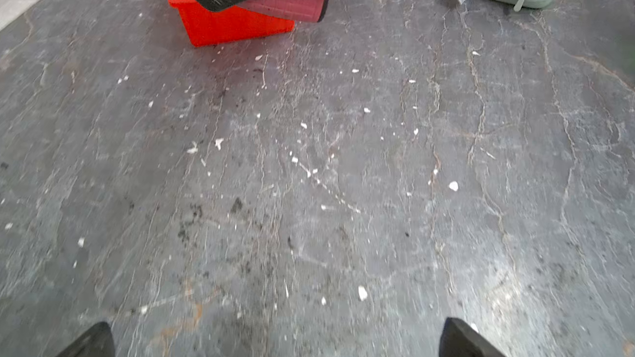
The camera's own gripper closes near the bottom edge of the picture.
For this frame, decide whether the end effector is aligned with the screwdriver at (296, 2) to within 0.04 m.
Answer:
no
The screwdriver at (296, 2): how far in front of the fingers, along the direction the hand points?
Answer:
11.5 cm
